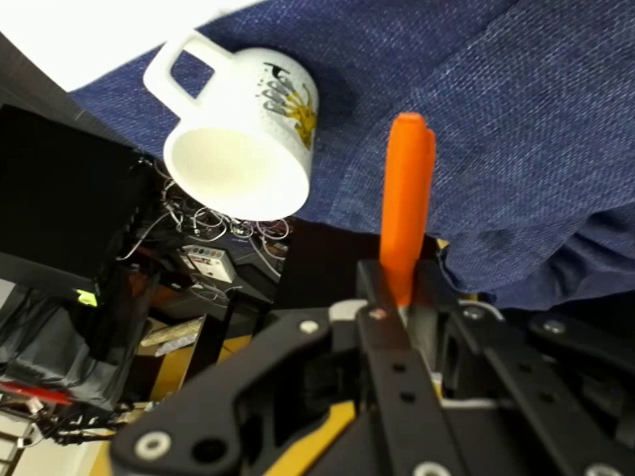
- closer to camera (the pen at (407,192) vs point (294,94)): The pen at (407,192)
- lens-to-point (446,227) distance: 0.45 m
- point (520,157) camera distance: 0.35 m
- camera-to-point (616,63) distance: 0.28 m
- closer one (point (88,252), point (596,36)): Point (596,36)
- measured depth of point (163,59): 0.26 m
